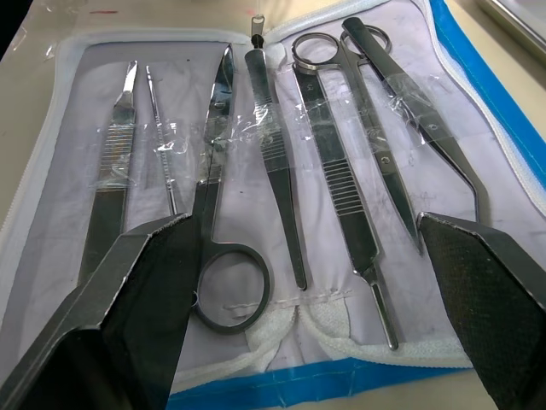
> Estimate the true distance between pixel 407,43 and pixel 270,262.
12.1cm.
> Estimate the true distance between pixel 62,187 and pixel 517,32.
20.7cm.
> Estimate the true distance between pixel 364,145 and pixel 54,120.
11.9cm.
